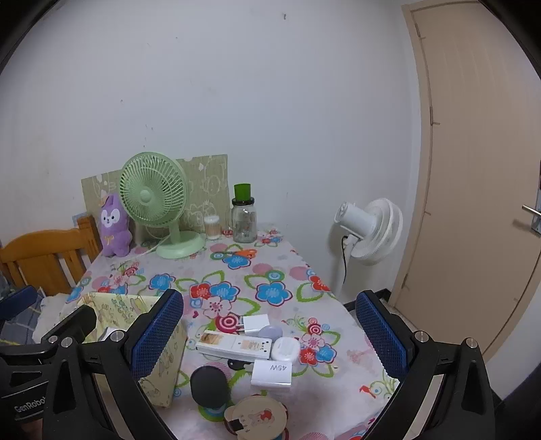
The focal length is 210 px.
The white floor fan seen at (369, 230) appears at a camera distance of 74.6cm.
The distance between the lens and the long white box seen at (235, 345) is 29.2cm.
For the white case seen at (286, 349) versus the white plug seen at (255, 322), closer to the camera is the white case.
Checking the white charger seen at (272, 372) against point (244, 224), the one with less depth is the white charger seen at (272, 372).
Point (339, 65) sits 63.4cm from the camera.
